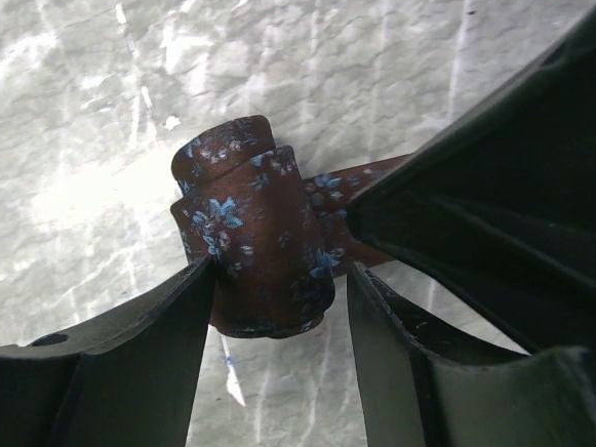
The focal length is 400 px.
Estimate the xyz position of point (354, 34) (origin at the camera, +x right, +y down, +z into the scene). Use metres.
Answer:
(0.028, -0.094, 0.199)

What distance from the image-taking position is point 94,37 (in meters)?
0.192

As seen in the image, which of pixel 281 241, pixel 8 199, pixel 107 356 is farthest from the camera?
pixel 8 199

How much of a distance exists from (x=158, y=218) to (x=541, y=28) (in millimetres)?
218

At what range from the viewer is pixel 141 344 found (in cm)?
8.2

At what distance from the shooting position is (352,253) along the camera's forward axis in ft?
0.651

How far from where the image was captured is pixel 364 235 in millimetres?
118

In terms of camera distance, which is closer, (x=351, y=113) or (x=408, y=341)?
(x=408, y=341)

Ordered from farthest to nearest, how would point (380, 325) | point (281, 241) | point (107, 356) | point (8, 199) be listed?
point (8, 199) → point (281, 241) → point (380, 325) → point (107, 356)

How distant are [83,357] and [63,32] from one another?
190 mm

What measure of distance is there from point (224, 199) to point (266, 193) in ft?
0.047

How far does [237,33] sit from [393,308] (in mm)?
159

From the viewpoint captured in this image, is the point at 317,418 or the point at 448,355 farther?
the point at 317,418

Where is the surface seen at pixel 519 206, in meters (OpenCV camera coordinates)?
(0.043, -0.003, 0.078)

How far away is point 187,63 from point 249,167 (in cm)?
9.4

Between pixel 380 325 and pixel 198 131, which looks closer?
pixel 380 325

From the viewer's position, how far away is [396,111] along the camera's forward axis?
0.667 feet

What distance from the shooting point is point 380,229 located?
11.2cm

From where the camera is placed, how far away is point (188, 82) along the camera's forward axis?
0.645 feet

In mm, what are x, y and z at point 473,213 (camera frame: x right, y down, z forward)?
(37, -2, 85)

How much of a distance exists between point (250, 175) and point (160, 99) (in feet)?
0.304

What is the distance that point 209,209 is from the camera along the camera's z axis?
0.454ft

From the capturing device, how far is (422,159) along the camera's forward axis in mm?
88
